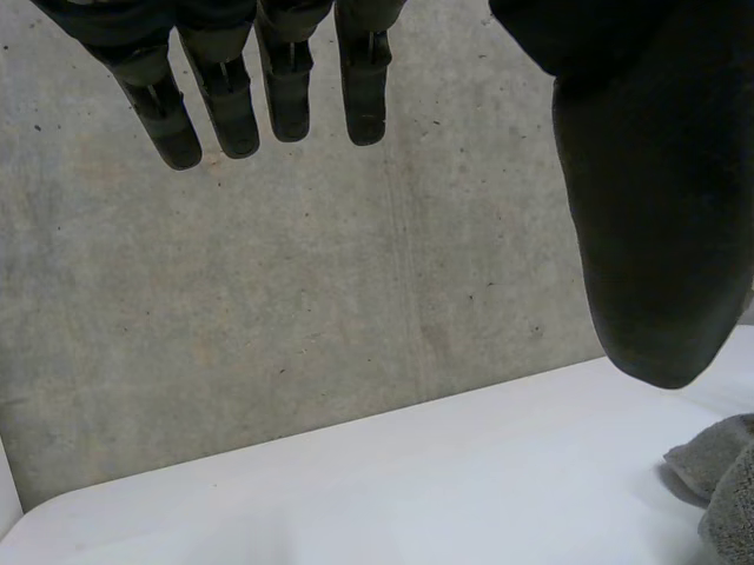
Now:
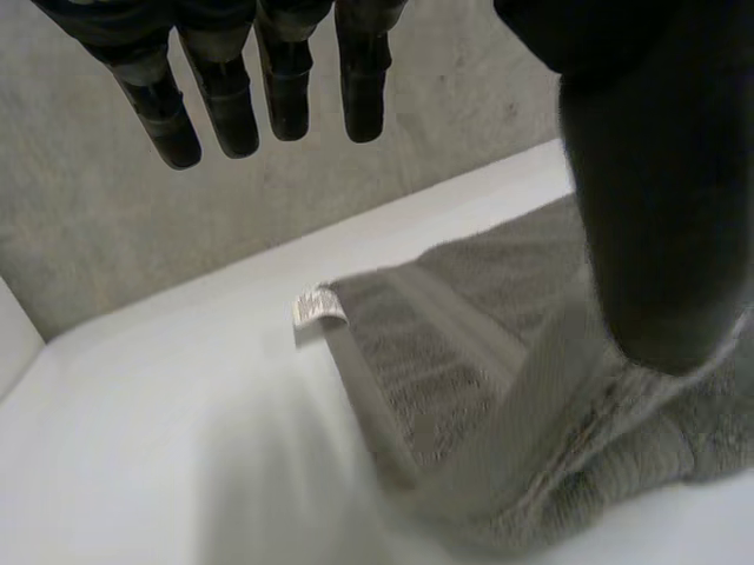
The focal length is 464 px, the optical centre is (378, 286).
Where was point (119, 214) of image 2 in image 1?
[132, 390]
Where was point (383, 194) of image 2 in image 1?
[396, 399]
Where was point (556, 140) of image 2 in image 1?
[580, 366]
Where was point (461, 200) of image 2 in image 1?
[470, 439]
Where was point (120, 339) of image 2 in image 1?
[89, 545]
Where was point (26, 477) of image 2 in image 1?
out of view
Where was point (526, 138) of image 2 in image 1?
[549, 359]
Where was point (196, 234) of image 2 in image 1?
[201, 417]
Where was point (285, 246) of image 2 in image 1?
[287, 443]
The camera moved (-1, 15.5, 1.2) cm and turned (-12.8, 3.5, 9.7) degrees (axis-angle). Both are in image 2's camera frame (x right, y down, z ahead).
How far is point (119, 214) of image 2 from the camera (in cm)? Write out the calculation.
Same point in image 1: (132, 390)
Lens distortion: small
Without the rotation = (132, 390) rotated by (12.8, -3.5, -9.7) degrees = (116, 329)
Parallax in y = 329 - 214 = 115 px
Pixels from centre = 329 - 286 = 43 px
Depth = (focal length * move down - pixels from centre * move ahead) / parallax = (464 * 15.5 - 43 * 1.2) / 115 = (7192 - 51.6) / 115 = 7140.4 / 115 = 62.1 cm
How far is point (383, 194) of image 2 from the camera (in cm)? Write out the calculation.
Same point in image 1: (396, 399)
Lens distortion: small
Without the rotation = (396, 399) rotated by (12.8, -3.5, -9.7) degrees = (377, 291)
Parallax in y = 291 - 194 = 97 px
Pixels from centre = 291 - 286 = 5 px
Depth = (focal length * move down - pixels from centre * move ahead) / parallax = (464 * 15.5 - 5 * 1.2) / 97 = (7192 - 6) / 97 = 7186 / 97 = 74.1 cm
